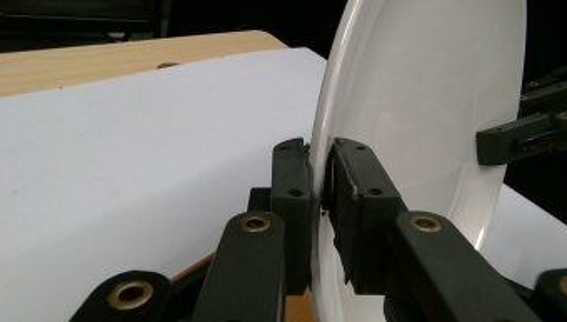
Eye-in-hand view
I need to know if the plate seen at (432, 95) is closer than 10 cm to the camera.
No
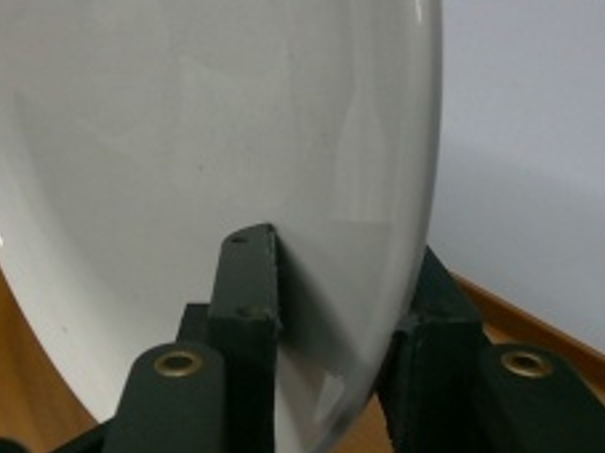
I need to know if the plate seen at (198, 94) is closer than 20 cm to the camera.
Yes
